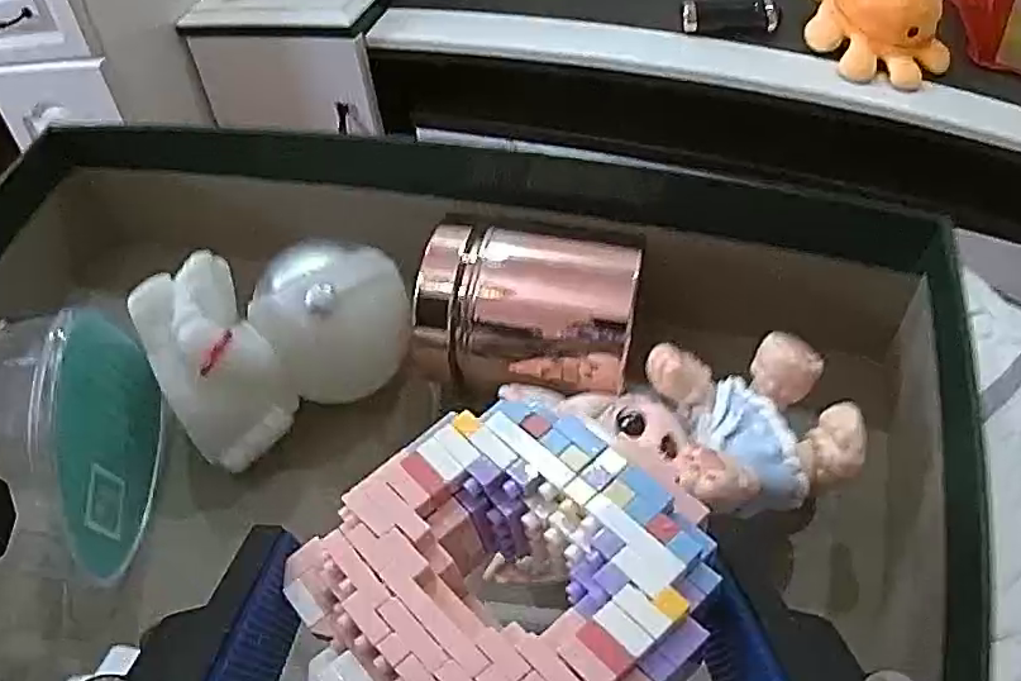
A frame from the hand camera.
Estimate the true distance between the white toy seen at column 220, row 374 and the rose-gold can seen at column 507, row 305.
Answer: The straight-line distance between the white toy seen at column 220, row 374 and the rose-gold can seen at column 507, row 305 is 6.9 cm.
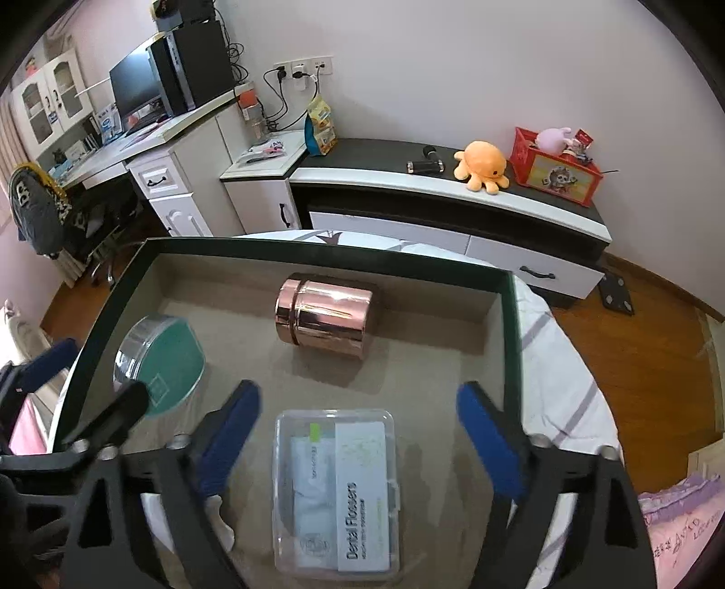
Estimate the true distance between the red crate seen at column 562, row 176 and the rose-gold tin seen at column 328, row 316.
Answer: The straight-line distance between the red crate seen at column 562, row 176 and the rose-gold tin seen at column 328, row 316 is 101.7 cm.
